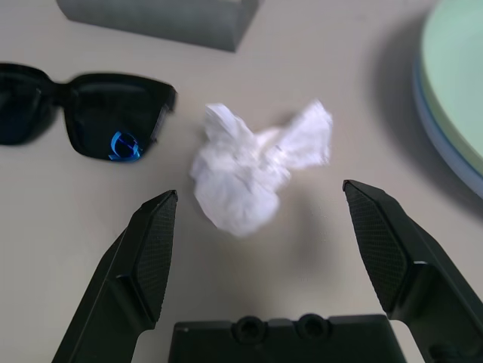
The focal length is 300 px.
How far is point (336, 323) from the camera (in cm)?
6.2
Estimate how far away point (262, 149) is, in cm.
16.6
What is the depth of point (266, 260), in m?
0.152
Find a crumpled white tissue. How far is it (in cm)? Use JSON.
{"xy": [253, 166], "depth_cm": 15.9}
